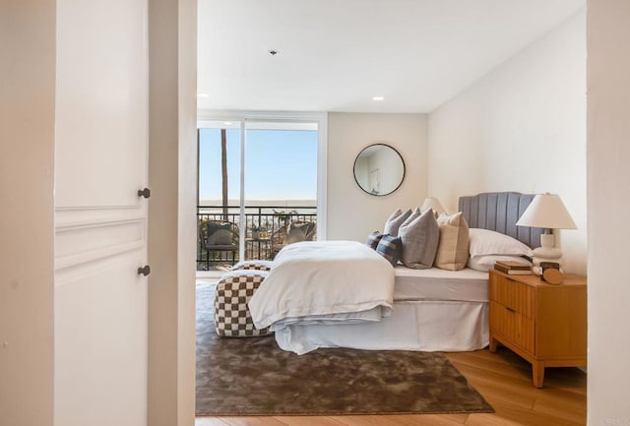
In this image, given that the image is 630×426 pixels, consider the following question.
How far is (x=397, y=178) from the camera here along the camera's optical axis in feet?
16.7

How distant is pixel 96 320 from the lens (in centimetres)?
81

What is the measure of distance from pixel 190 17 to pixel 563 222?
2338mm

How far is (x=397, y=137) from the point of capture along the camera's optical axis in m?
5.06

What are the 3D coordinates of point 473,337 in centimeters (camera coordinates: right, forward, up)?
(124, 248, -98)

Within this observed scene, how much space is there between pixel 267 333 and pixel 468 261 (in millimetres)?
1802

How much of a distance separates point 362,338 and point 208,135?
4370 millimetres

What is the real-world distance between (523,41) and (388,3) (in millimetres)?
1345

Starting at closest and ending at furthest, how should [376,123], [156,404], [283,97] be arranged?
1. [156,404]
2. [283,97]
3. [376,123]

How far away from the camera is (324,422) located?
1.62 m

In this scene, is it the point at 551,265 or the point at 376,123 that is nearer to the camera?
the point at 551,265

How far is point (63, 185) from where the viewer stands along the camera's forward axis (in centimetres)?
69

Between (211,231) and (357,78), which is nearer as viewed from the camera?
(357,78)

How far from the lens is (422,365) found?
7.20 ft

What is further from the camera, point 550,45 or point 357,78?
point 357,78

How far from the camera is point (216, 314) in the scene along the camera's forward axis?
8.73 ft

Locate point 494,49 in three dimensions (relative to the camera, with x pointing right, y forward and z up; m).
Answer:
(1.61, 2.86, 1.47)

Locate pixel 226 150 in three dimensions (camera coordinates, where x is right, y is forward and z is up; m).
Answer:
(-1.47, 5.32, 1.05)

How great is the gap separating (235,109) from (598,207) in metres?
4.67

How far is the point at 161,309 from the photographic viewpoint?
3.68 ft

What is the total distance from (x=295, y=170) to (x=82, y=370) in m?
4.96

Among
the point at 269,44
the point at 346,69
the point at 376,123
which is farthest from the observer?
the point at 376,123

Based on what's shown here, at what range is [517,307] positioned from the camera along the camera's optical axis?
6.81ft
